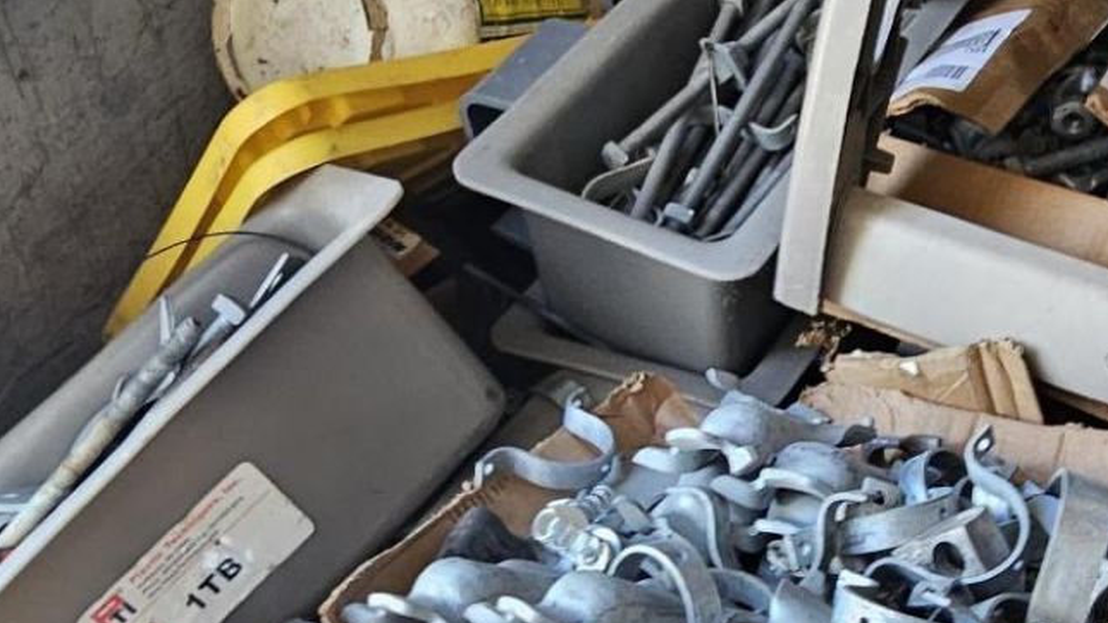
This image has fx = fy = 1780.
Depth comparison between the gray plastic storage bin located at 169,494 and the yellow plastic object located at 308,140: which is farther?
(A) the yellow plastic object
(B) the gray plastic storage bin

A

